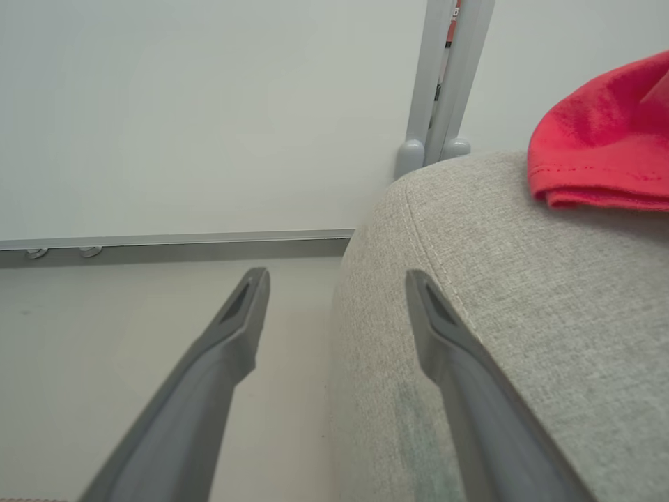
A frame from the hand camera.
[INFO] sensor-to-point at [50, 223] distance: 549 mm.
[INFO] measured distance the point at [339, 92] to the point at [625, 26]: 387 mm.
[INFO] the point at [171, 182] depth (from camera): 528 mm.
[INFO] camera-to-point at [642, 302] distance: 119 mm.
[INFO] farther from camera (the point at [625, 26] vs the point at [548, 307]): The point at [625, 26].
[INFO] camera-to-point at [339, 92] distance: 476 mm.
